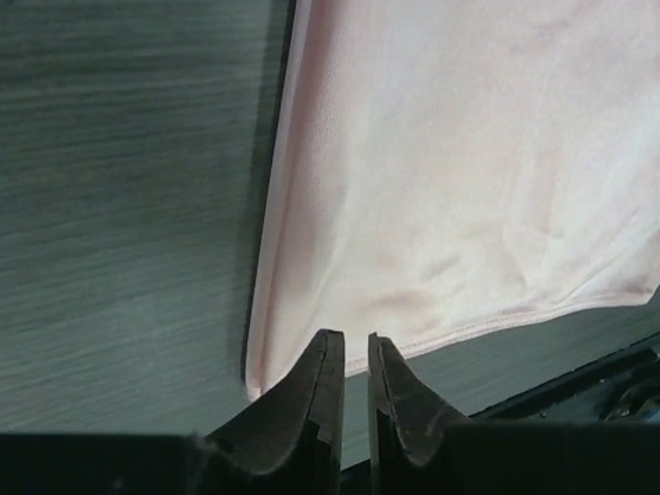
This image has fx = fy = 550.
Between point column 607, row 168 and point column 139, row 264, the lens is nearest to point column 139, row 264.
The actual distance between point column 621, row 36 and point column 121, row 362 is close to 19.4 centimetres.
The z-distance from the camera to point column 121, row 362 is 17.1 centimetres.
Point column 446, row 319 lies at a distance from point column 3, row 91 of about 18.1 centimetres.
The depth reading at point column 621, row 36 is 18.0 centimetres.
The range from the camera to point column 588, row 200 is 23.4 centimetres.
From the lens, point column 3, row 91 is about 11.2 centimetres away.
